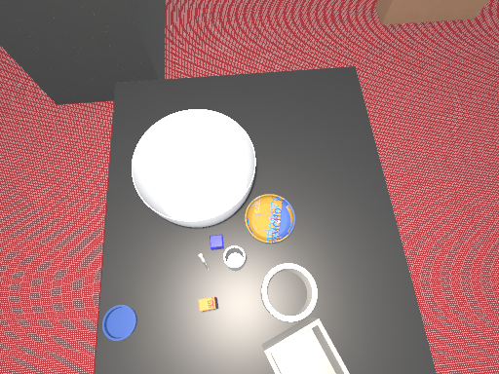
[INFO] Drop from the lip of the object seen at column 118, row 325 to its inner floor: 0.8 cm
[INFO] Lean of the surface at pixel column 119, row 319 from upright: 90 degrees
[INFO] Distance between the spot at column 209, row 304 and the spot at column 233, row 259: 10.0 cm
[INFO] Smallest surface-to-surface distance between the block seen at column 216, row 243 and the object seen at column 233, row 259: 1.4 cm
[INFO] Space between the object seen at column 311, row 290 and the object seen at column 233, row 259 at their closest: 4.3 cm
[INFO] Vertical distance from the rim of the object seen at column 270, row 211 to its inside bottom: 1.9 cm
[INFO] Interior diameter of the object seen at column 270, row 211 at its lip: 9.0 cm
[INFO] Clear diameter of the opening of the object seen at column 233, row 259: 3.1 cm
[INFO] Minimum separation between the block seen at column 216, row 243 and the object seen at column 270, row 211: 4.7 cm
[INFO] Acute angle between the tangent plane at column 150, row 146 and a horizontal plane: 84 degrees
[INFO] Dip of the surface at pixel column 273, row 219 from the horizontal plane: 0 degrees
